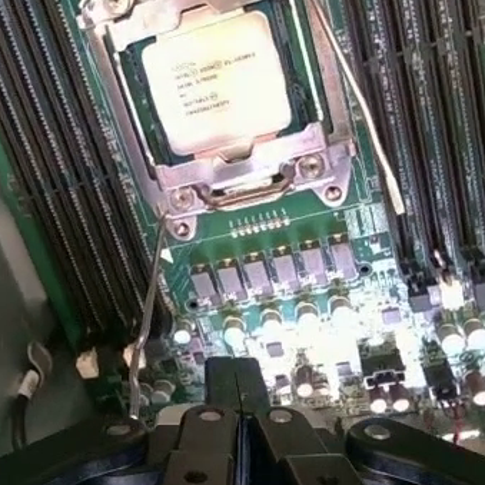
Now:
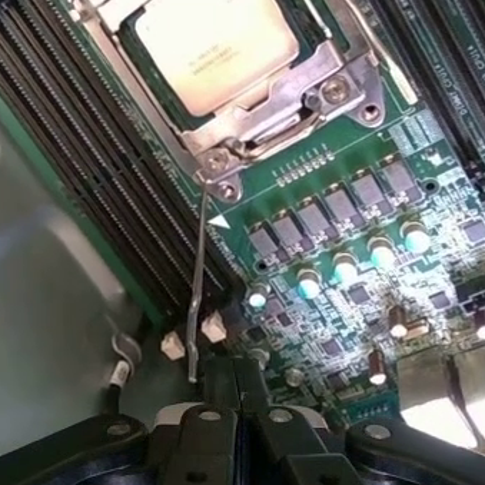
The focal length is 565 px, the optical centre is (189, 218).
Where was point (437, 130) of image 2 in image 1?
[384, 223]
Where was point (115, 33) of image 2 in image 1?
[118, 52]
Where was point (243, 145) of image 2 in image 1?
[211, 191]
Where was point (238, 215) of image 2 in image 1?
[184, 253]
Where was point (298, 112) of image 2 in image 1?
[272, 176]
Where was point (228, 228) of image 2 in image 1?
[171, 262]
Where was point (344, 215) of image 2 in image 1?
[285, 277]
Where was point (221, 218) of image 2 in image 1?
[167, 251]
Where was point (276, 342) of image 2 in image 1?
[186, 377]
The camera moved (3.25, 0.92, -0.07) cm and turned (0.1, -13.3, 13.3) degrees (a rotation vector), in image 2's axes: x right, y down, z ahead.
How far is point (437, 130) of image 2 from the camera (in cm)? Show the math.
Match in image 1: (384, 223)
Lens distortion: small
Corrected for the turn = (384, 223) rotated by (-0.1, 13.3, -13.3) degrees = (541, 158)
Shift in x = 541 - 437 = 104 px
Pixels from centre = 541 - 189 = 352 px
Depth = (focal length * move right - pixels from centre * move ahead) / shift = (565 * 3.25 - 352 * (-0.07)) / 104 = (1836.25 - (-24.64)) / 104 = 1860.89 / 104 = 17.9 cm
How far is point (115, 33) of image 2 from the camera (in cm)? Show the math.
Match in image 1: (118, 52)
Lens distortion: small
Corrected for the turn = (118, 52) rotated by (-0.1, 13.3, -13.3) degrees = (213, 60)
Shift in x = 213 - 115 = 98 px
Pixels from centre = 213 - 189 = 24 px
Depth = (focal length * move right - pixels from centre * move ahead) / shift = (565 * 3.25 - 24 * (-0.07)) / 98 = (1836.25 - (-1.68)) / 98 = 1837.93 / 98 = 18.8 cm
